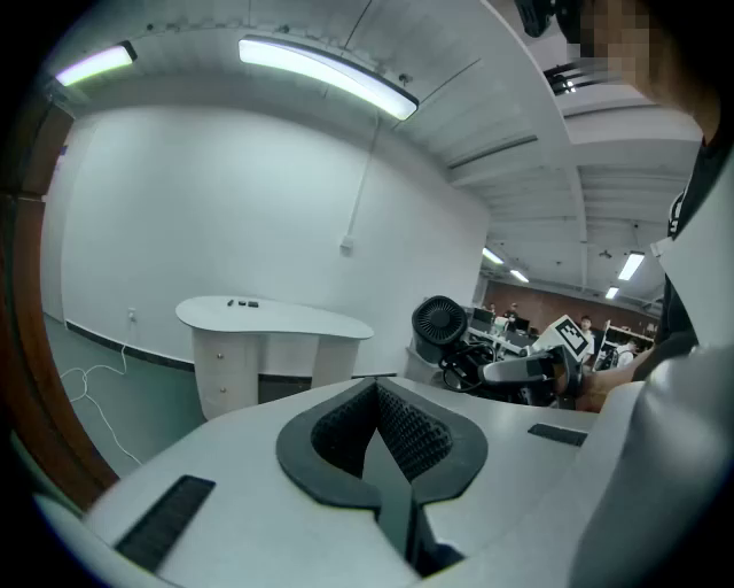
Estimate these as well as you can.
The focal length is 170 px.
Could you estimate how far pixel column 314, row 379 is from the camera?

~119.3 centimetres

How far is the hair dryer at column 438, row 326 from where the picture was taken?

~22.3 centimetres

Need the camera-distance difference: pixel column 375, row 154 minus the table at column 275, row 317.

~39.1 centimetres

Compare the depth of pixel column 407, row 236 and pixel column 419, row 335; which is closer to the camera?

pixel column 419, row 335

As seen in the photo, which lies farther from the camera: pixel column 422, row 345 or pixel column 463, row 253?

pixel column 463, row 253

